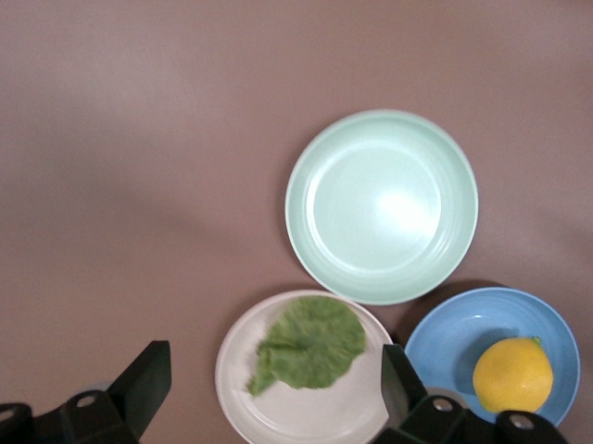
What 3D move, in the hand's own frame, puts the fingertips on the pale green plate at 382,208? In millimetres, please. right 98 mm, then up 61 mm, then forward 226 mm
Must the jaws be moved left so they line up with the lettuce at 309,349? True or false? false
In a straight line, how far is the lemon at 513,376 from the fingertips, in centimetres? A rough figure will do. 30 cm
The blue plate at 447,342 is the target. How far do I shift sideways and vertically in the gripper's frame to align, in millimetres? right 176 mm, then down 89 mm
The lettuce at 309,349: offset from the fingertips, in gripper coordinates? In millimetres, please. right 21 mm, then down 92 mm, then forward 220 mm
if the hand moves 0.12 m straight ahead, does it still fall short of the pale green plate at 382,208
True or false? true
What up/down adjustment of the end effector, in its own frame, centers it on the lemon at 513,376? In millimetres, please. down 100 mm
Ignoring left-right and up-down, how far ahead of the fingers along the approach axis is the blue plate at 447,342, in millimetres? 228 mm
